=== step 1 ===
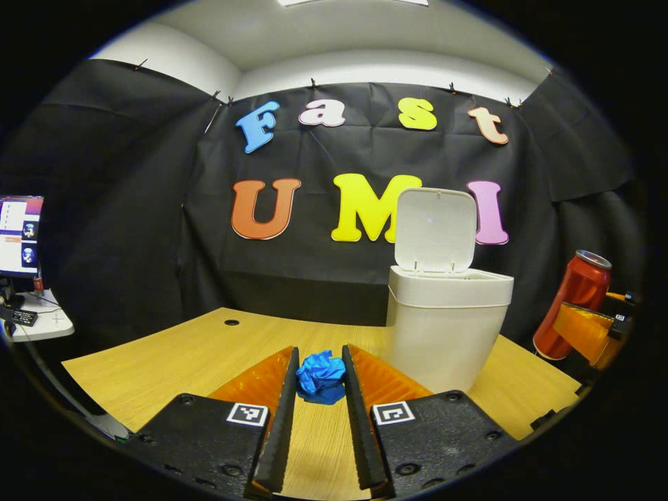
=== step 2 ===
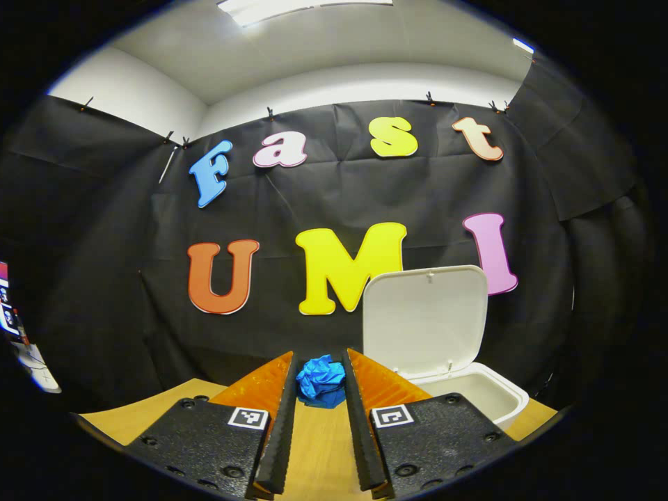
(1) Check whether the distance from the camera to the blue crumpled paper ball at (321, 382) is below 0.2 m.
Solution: yes
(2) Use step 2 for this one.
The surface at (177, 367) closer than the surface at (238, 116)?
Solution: yes
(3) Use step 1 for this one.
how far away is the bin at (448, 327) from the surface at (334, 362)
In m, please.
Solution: ~0.190 m
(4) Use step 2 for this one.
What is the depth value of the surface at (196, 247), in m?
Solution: ~0.687 m
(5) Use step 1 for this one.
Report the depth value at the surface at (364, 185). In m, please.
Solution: ~0.789 m
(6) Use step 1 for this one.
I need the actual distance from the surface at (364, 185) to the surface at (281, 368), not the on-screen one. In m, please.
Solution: ~0.781 m
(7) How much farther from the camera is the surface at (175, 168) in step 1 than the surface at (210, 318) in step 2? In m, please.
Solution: 0.110 m
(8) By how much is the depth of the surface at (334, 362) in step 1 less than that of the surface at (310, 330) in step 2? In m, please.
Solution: 0.463 m
